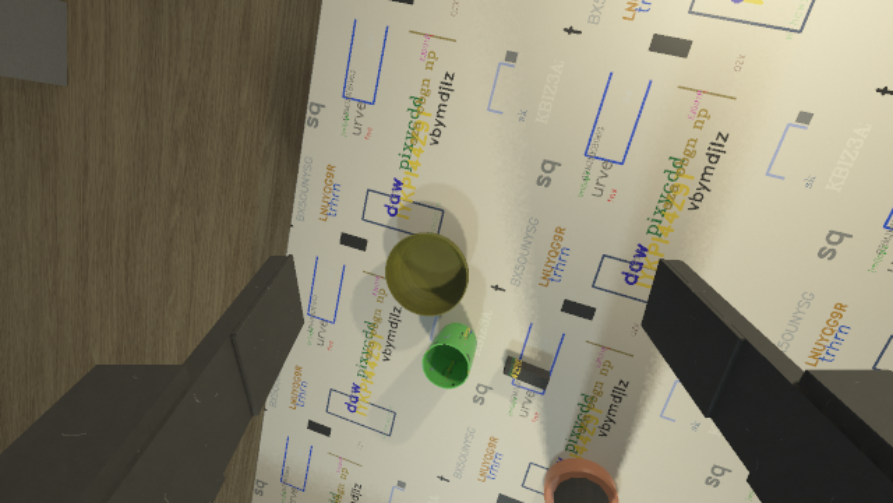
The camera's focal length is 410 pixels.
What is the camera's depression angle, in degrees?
72°.
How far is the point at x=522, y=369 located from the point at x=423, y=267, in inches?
7 inches.
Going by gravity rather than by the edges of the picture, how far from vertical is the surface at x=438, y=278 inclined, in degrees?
90°.
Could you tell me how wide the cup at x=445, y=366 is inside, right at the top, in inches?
2 inches.
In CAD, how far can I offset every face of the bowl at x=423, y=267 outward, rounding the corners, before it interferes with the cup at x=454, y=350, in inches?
1 inch.
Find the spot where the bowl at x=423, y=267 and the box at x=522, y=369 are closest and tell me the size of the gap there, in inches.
4 inches.
